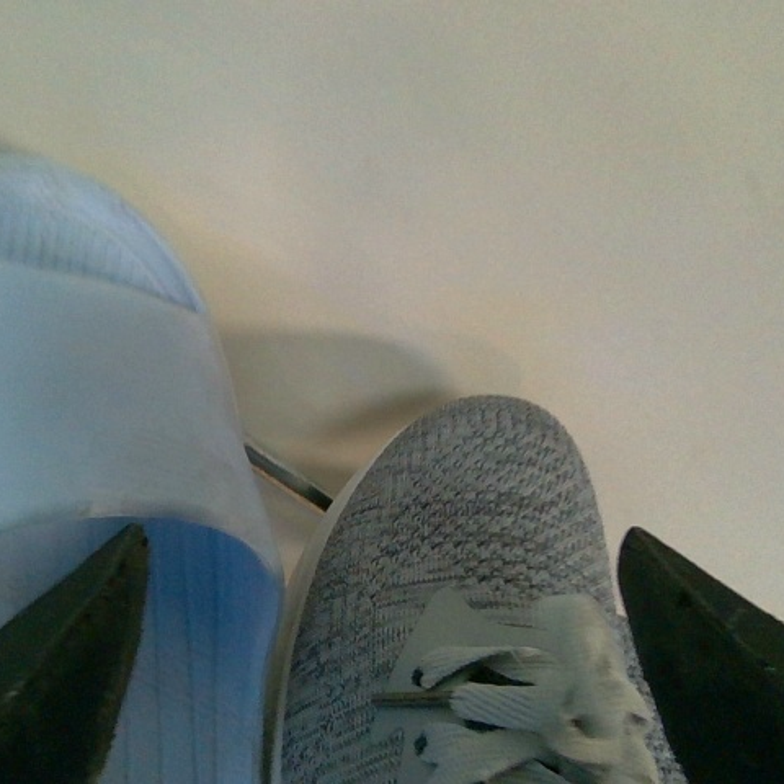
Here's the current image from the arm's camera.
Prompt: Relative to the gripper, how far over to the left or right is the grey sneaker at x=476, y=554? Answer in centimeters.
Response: Just about 2.7cm right.

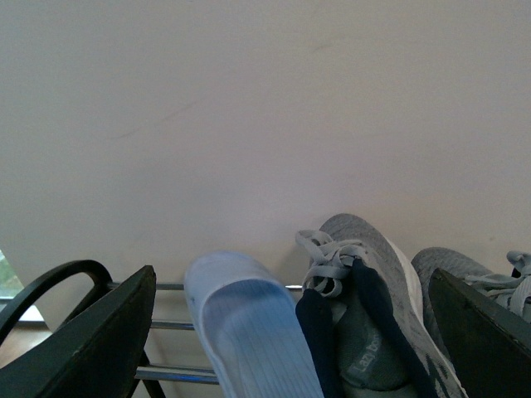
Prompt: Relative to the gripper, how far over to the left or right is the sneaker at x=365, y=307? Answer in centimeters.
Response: Just about 4.6cm right.

